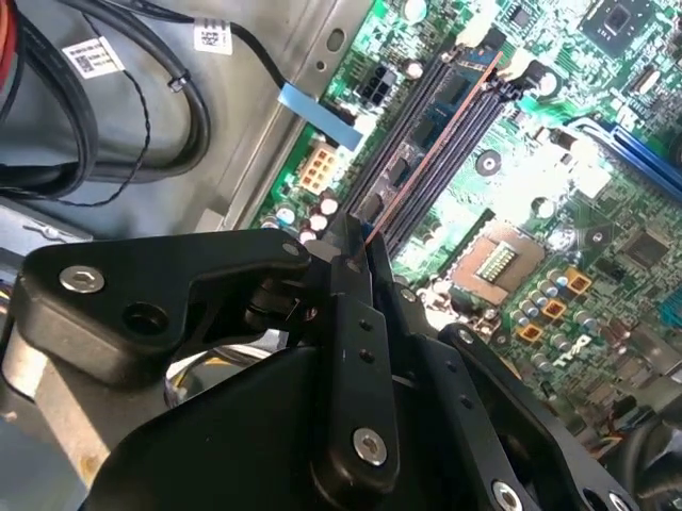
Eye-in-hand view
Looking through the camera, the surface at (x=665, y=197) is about 8.1 inches away.
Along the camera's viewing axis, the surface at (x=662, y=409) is 8.1 inches out.
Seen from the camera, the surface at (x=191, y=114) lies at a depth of 7.2 inches.
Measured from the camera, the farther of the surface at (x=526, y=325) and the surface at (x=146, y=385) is the surface at (x=526, y=325).
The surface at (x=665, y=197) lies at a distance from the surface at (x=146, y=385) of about 9.5 inches.
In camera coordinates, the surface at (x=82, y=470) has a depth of 2.4 inches.
